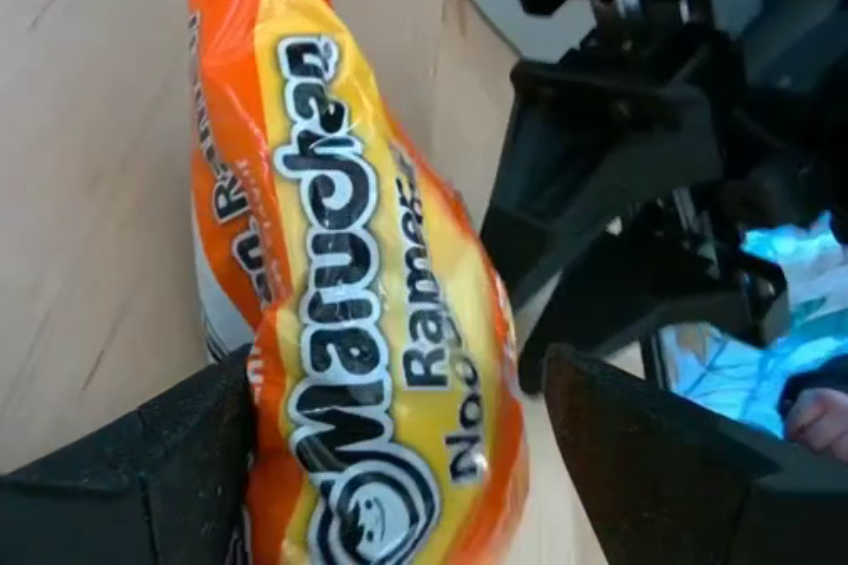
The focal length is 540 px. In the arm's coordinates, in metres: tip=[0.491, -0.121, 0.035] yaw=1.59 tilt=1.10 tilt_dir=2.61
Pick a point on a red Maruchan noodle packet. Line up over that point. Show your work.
Red Maruchan noodle packet: at (351, 280)
Going straight down, the gripper lands at: (296, 396)
Offset right in the image ≈ -0.029 m (measured in the arm's xy plane; from this camera angle, the point appears right of the landing spot)
Offset up in the image ≈ 0.002 m
Image right, in the arm's axes = (cos(yaw), sin(yaw)) = (cos(1.59), sin(1.59)) = (-0.019, 1.000)
Image up, in the arm's axes = (-sin(yaw), cos(yaw)) = (-1.000, -0.019)
Move = offset right × image right + offset up × image up = -0.029 × (-0.019, 1.000) + 0.002 × (-1.000, -0.019) = (-0.001, -0.029) m
Goal = tip + move = (0.491, -0.121) + (-0.001, -0.029) = (0.490, -0.150) m
Distance to move = √((-0.001)² + (-0.029)²) = 0.029 m
Lined up already (within 0.02 m)? 0.029 ≥ 0.02, so no
